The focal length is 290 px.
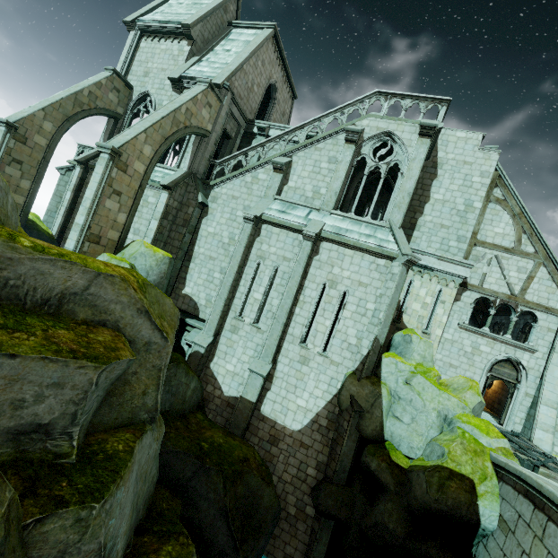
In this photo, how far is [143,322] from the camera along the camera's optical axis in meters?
6.81

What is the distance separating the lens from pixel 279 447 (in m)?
12.3

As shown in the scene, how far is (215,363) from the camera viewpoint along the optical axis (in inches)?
546

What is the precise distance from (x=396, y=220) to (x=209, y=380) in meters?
11.6

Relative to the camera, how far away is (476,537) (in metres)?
7.83

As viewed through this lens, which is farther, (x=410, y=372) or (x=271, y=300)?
(x=271, y=300)

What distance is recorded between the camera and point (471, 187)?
15.2 meters

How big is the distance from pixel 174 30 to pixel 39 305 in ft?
66.2

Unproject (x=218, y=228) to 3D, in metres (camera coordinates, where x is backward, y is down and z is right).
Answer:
(-16.19, -2.85, -3.42)

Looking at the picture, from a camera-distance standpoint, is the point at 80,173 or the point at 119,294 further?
the point at 80,173

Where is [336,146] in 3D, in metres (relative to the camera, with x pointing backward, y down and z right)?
(-14.86, -6.82, 2.99)

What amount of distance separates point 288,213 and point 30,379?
11.8 m

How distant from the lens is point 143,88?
18.4 metres

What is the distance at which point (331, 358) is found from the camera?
12571 millimetres

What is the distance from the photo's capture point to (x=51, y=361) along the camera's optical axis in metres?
4.39

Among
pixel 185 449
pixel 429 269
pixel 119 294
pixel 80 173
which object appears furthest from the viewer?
pixel 80 173

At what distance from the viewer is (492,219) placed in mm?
15269

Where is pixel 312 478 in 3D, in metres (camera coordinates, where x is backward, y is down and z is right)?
(-11.73, 8.18, 1.38)

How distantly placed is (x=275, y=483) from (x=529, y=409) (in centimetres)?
1240

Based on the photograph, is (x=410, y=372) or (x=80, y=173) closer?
(x=410, y=372)

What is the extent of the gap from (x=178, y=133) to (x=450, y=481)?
56.8 ft

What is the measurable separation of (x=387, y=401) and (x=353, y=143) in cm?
1183

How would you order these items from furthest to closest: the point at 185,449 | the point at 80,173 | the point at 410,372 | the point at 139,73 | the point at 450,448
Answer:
the point at 139,73, the point at 80,173, the point at 410,372, the point at 185,449, the point at 450,448
